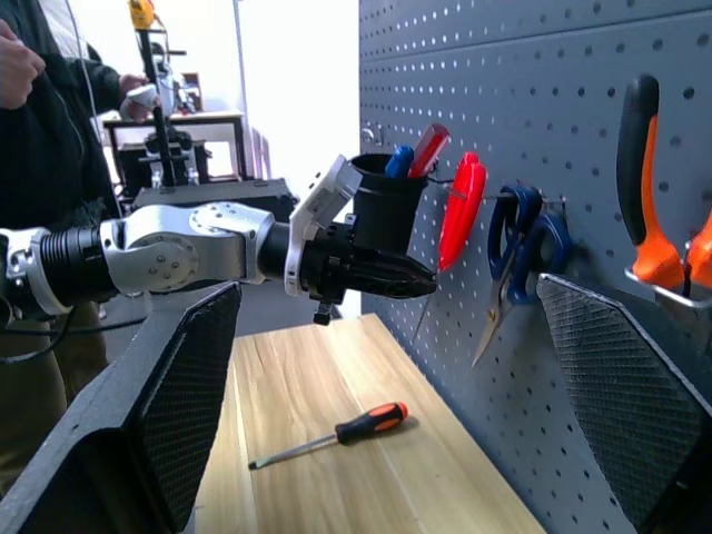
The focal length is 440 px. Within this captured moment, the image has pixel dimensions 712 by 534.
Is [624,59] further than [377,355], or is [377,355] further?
[377,355]

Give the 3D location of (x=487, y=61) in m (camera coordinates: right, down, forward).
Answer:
(0.117, -0.172, 0.368)

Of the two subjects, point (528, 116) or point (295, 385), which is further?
point (295, 385)

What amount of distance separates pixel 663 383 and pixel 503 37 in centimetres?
35.0

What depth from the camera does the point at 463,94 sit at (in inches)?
16.21

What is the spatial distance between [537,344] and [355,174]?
0.21m

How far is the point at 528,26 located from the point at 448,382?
392 mm

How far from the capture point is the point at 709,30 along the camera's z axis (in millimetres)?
207

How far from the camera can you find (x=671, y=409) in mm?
63

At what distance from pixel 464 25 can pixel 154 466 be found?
0.43 meters

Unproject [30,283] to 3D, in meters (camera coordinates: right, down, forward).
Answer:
(-0.230, 0.013, 0.312)

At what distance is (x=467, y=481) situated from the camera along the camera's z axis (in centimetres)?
42.4

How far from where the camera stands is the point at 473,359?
18.82 inches

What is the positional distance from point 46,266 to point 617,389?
35.8 centimetres

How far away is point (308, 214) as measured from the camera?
13.15 inches

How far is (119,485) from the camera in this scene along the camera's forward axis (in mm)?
61

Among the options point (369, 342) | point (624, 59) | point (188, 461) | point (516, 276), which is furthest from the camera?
point (369, 342)

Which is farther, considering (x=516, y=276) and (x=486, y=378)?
(x=486, y=378)

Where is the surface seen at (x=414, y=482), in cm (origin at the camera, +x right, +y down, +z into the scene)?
(6.3, 21.2, 42.4)

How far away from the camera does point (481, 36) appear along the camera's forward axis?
371 mm

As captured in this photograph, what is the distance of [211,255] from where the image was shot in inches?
13.42

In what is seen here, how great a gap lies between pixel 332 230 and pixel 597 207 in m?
0.19

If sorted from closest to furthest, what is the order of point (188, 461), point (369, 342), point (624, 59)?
point (188, 461), point (624, 59), point (369, 342)
